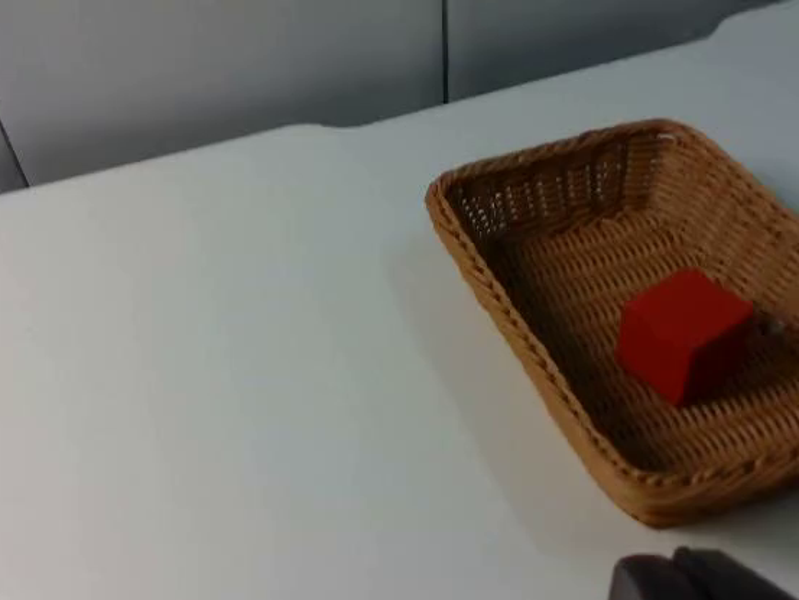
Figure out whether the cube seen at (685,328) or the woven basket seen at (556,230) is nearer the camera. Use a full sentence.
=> Of the woven basket seen at (556,230) and the cube seen at (685,328), the shallower in depth is the cube.
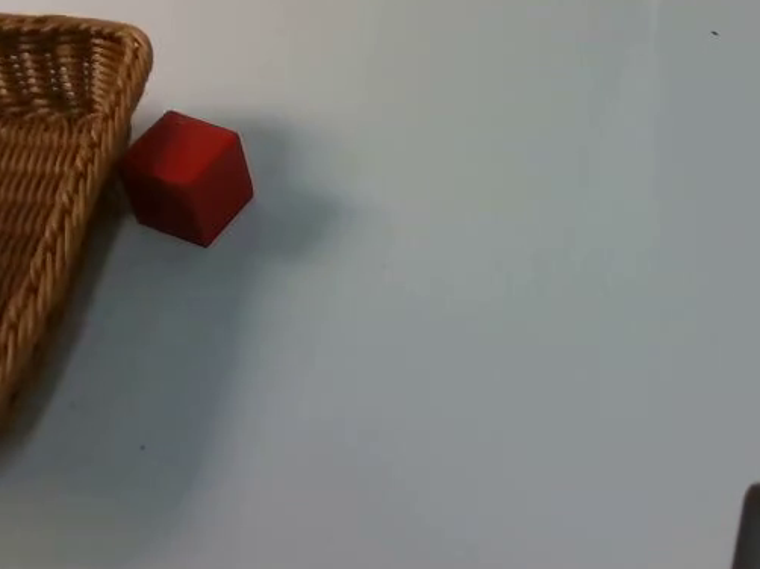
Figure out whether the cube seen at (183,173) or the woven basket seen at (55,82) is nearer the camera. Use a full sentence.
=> Of the woven basket seen at (55,82) and the cube seen at (183,173), the shallower in depth is the cube.
